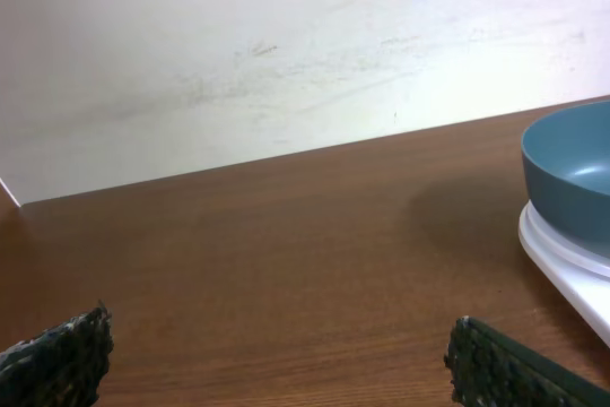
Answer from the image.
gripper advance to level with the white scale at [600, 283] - 5.3in
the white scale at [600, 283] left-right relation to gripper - right
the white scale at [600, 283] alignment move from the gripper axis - right 8.7in, then down 3.5in
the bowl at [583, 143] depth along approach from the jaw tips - 9.5in
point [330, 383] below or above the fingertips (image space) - below
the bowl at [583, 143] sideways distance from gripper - right 10.3in
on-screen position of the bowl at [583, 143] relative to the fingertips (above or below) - above
